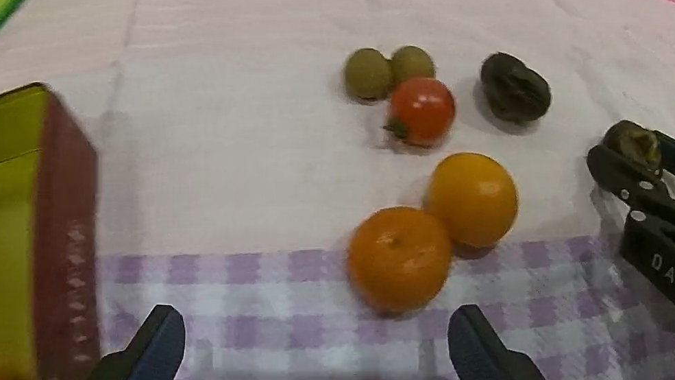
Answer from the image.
the red tomato at (421, 105) distance from viewpoint (cm) = 18
the smooth orange at (398, 254) grasp width (cm) = 4
the smooth orange at (398, 254) distance from lens (cm) = 14
range the smooth orange at (398, 254) to the red tomato at (421, 105) (cm) = 7
